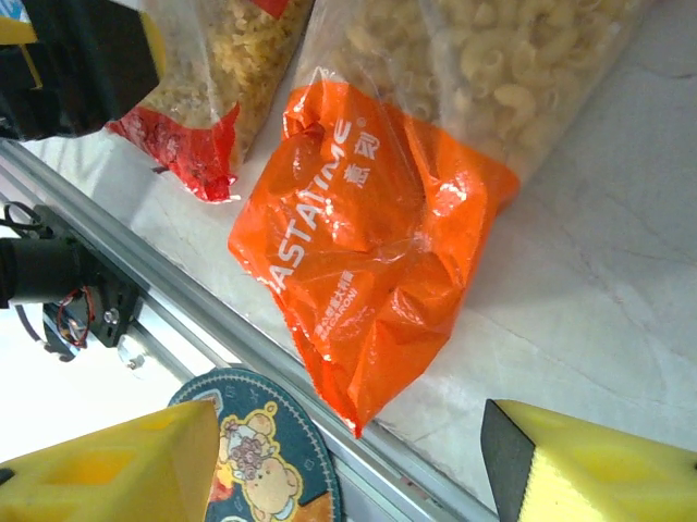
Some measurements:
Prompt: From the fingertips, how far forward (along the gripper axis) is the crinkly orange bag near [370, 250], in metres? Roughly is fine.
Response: Still 0.15 metres.

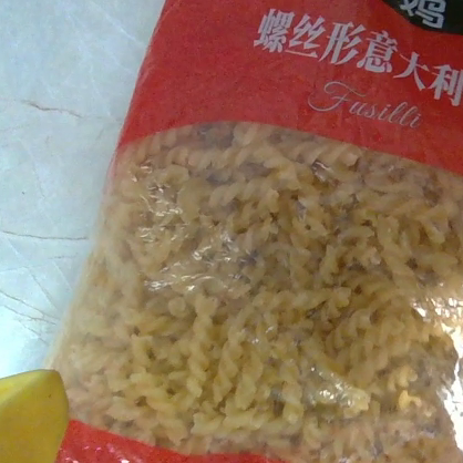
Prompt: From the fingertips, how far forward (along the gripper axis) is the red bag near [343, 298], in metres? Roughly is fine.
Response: Still 0.04 metres.

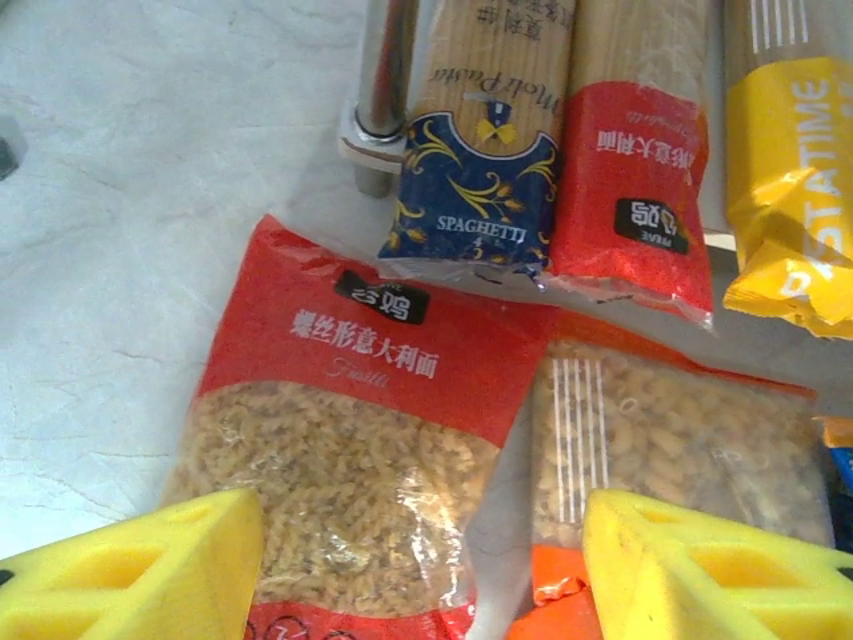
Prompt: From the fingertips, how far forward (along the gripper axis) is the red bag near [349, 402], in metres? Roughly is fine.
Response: Still 0.14 metres.

